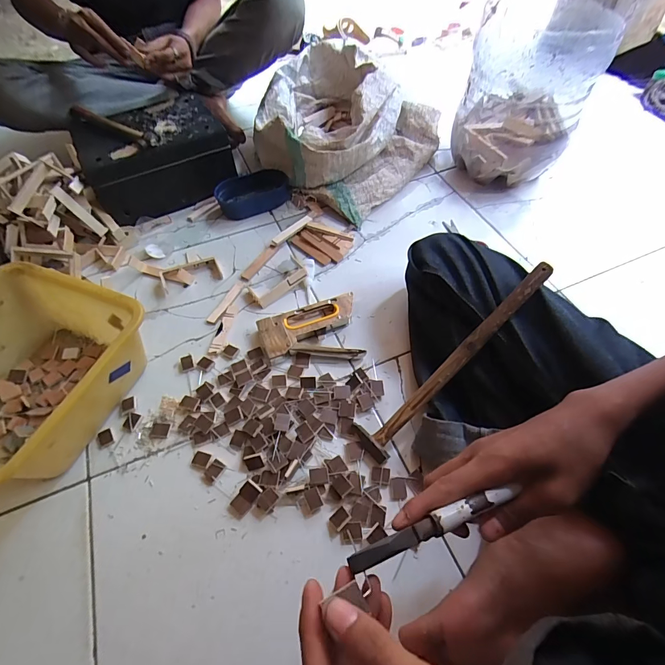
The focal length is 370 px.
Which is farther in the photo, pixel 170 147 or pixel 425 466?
pixel 170 147

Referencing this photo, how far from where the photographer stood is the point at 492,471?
0.275m

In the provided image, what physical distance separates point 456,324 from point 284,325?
269mm

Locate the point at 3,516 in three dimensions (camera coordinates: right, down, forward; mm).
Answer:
(-419, 234, 469)

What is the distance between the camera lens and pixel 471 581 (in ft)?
1.257

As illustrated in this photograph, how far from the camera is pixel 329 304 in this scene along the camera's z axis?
631 millimetres

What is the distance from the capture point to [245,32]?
79.5 centimetres

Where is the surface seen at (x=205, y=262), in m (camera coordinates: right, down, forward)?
(-0.241, -0.133, 0.697)

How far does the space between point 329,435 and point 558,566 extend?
0.289 meters

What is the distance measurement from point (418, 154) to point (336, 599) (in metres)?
0.854

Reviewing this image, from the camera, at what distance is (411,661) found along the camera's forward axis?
0.181 meters

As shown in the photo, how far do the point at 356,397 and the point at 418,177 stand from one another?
55.8cm

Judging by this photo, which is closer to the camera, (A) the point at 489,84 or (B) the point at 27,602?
(B) the point at 27,602

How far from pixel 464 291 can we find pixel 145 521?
513 millimetres

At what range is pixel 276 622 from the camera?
401 millimetres

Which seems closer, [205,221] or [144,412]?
[144,412]

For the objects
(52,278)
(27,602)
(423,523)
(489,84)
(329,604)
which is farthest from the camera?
(489,84)

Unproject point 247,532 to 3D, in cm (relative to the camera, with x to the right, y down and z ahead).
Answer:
(-10.5, 24.6, 45.4)

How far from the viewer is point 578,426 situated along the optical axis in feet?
0.919

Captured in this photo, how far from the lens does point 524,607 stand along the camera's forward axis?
1.197 ft

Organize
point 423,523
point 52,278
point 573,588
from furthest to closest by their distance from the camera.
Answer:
point 52,278 > point 573,588 > point 423,523

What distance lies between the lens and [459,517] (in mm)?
258

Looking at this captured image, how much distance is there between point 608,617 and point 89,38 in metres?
1.067
